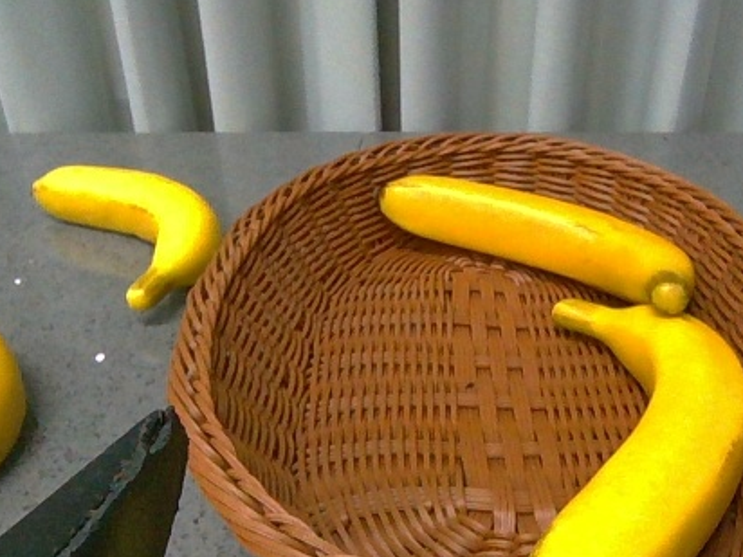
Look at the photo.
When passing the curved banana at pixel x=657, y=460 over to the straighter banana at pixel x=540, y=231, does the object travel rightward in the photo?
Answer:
No.
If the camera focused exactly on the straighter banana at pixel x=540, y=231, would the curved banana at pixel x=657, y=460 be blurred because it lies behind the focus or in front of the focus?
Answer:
In front of the focus.
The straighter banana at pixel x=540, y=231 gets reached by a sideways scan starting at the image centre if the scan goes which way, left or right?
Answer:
Right.
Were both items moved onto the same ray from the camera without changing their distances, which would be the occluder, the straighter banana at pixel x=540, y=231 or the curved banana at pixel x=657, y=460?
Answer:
The curved banana.
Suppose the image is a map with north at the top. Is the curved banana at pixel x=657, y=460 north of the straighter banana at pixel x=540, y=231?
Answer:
No.
